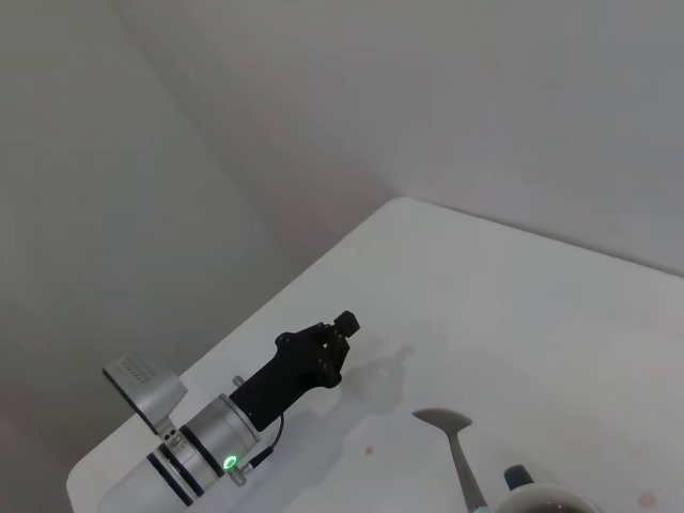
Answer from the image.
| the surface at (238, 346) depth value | 34.4 in |
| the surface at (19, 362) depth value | 59.8 in |
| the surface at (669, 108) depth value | 18.7 in |
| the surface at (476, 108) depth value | 26.3 in |
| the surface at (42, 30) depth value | 53.9 in |
